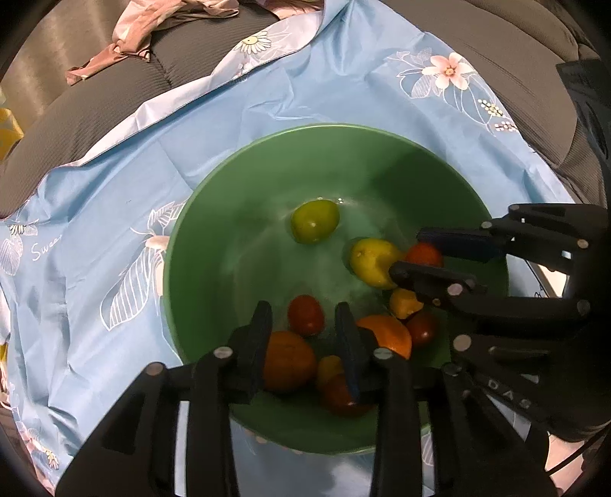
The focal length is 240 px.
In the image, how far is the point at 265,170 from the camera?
0.17 metres

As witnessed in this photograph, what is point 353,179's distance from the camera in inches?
7.69

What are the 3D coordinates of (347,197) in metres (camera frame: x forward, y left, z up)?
(0.207, -0.037, 0.047)

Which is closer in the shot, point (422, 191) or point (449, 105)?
point (422, 191)

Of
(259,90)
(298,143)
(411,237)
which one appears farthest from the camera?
(259,90)

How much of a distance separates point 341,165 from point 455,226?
0.343 ft

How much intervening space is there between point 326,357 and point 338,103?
36.1 centimetres

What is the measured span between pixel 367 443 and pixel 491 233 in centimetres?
12.3

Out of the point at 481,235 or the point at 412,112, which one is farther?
the point at 412,112

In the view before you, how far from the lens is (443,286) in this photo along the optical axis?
9.6 cm

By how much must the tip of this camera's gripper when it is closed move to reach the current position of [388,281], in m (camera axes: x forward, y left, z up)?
(0.026, -0.058, 0.012)

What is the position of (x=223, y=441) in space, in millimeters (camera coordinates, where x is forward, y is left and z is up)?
(41, 21, -48)

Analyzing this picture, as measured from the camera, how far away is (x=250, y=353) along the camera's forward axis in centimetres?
7.8

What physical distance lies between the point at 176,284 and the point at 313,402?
110mm

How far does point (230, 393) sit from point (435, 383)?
0.07m

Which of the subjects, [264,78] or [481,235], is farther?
[264,78]

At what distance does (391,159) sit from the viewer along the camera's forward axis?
6.65 inches

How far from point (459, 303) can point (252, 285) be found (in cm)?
14.7

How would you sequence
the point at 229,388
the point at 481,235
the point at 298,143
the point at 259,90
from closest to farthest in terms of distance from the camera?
the point at 229,388 < the point at 481,235 < the point at 298,143 < the point at 259,90

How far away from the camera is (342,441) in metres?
0.08

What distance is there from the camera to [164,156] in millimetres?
273

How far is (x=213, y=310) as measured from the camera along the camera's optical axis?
147 mm

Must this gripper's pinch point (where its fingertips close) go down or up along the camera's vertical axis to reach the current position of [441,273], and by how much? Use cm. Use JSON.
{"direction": "up", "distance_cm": 2.3}

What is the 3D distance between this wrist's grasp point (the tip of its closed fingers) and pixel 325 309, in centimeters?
4.8

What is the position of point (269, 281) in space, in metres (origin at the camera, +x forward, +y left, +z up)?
(0.184, 0.029, -0.026)

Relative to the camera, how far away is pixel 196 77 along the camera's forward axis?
0.31m

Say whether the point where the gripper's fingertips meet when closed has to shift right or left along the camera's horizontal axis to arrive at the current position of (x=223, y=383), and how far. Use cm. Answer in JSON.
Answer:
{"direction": "left", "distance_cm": 2.7}
